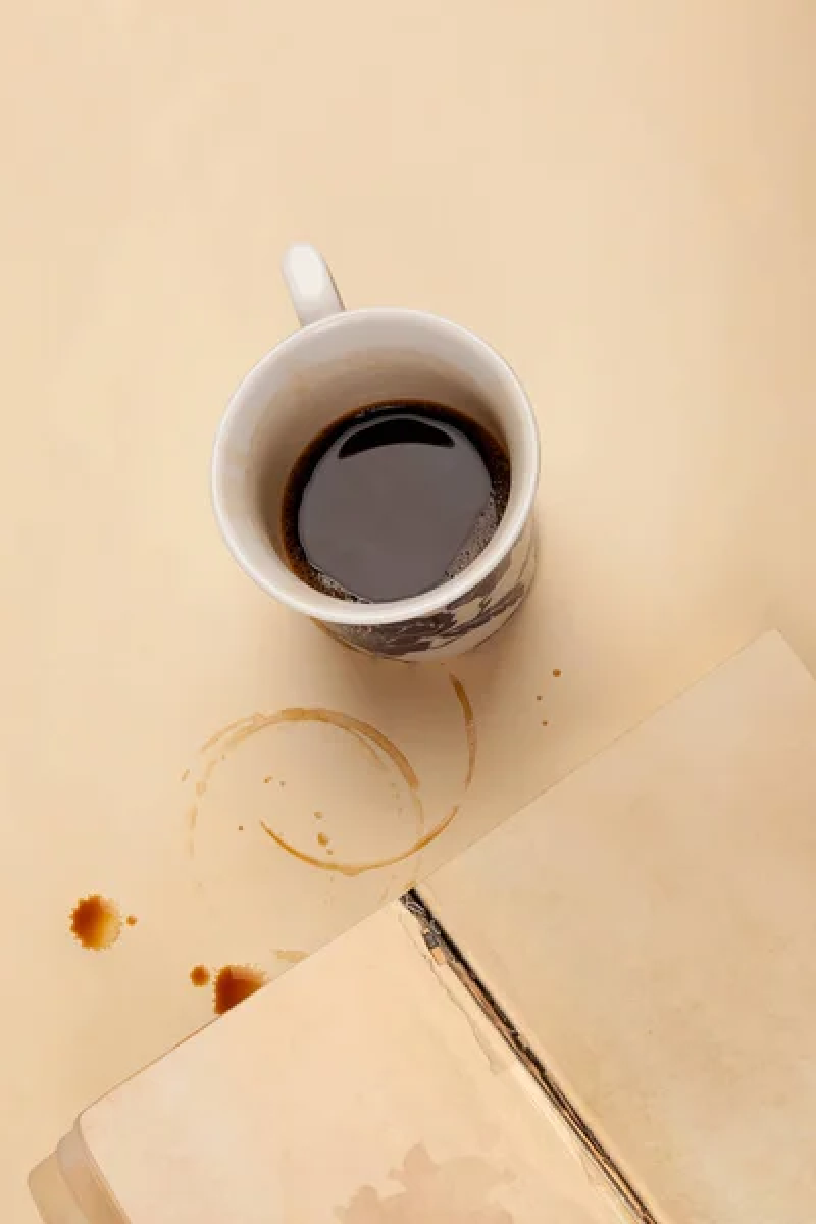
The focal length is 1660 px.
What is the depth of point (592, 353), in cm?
51.2
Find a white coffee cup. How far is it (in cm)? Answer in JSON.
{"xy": [351, 384], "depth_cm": 46.0}
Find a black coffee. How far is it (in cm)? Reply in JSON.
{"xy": [392, 500], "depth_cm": 48.1}
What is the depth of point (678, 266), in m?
0.51
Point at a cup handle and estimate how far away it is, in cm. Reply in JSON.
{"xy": [311, 284], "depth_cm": 43.4}
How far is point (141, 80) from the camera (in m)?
0.54
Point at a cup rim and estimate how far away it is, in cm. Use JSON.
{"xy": [439, 592], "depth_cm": 42.2}
